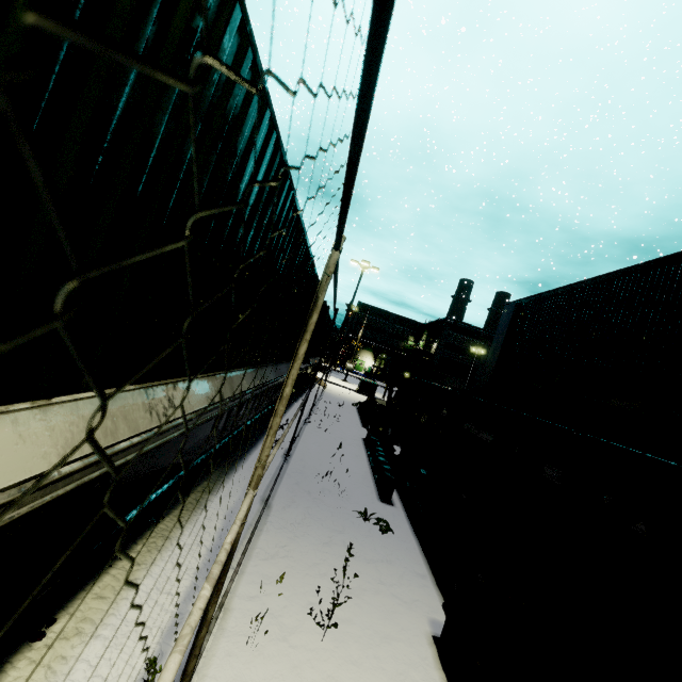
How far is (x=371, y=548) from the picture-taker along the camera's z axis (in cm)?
486

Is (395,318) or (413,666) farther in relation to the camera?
(395,318)

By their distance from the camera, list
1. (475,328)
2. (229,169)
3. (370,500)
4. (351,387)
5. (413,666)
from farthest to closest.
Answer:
1. (475,328)
2. (351,387)
3. (370,500)
4. (413,666)
5. (229,169)

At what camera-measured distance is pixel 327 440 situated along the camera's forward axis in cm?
980

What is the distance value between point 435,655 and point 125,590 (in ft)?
9.52

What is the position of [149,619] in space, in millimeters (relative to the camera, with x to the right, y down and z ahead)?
(-1421, 2070, 2533)

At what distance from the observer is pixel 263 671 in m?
2.60

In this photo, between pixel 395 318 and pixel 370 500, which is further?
pixel 395 318

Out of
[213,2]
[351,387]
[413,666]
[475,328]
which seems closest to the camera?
[213,2]

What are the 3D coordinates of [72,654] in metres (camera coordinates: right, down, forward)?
(-1.65, 1.94, 2.11)

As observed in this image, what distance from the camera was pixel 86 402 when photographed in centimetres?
173

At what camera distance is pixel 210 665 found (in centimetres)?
250

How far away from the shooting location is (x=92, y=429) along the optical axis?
208mm

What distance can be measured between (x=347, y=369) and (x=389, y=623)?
27628 millimetres

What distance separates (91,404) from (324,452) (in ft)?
24.1

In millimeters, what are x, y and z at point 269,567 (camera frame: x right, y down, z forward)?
(-789, 2484, 3740)

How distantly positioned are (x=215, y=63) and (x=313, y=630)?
13.3 ft

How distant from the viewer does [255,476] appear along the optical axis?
6.82 ft

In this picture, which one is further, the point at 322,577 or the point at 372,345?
the point at 372,345

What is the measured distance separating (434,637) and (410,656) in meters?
0.47

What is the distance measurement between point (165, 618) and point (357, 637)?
1741mm

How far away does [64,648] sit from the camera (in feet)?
6.91

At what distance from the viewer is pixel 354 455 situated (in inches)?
364
